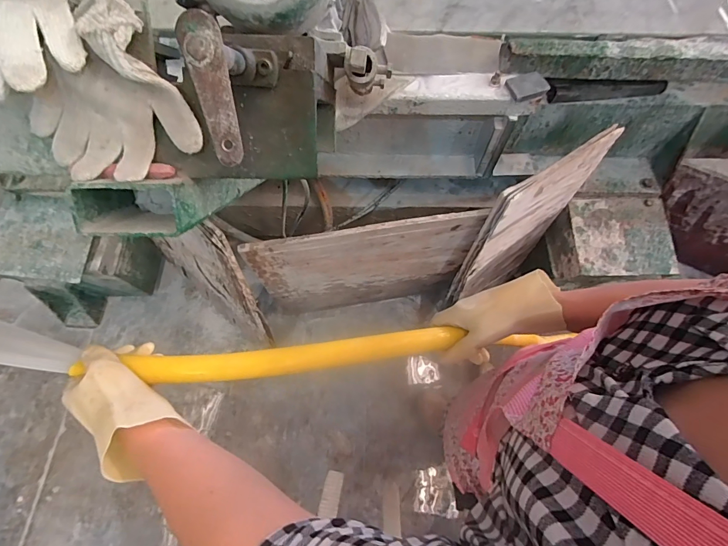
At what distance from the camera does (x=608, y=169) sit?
1.057m

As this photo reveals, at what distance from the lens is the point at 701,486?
161 millimetres

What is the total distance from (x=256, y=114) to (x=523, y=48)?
2.113 ft

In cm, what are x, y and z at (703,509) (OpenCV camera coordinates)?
(13.4, 9.3, 15.2)

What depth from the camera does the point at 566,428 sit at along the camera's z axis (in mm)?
225

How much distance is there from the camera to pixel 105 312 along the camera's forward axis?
1.315 metres

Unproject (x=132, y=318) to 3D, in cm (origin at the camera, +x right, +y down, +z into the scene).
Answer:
(-80.0, 15.3, 131.0)

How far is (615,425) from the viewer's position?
0.210 m

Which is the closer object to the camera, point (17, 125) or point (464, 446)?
point (17, 125)

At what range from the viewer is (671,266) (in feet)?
3.300

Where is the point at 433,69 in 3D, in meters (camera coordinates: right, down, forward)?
(0.144, -0.426, 0.762)

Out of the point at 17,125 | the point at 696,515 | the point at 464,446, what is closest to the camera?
the point at 696,515

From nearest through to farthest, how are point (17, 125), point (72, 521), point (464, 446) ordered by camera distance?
point (17, 125) < point (464, 446) < point (72, 521)

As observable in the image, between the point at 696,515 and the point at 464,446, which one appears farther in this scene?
the point at 464,446

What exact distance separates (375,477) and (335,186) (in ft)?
2.936

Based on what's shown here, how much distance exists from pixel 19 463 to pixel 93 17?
4.675 feet

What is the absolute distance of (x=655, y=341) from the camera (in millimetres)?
264

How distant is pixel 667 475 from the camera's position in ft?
0.567

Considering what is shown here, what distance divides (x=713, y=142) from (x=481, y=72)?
744mm

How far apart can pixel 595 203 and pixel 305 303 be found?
903mm

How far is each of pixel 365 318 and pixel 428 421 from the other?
38.0cm

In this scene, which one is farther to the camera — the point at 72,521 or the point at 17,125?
the point at 72,521

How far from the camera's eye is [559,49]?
0.734 m
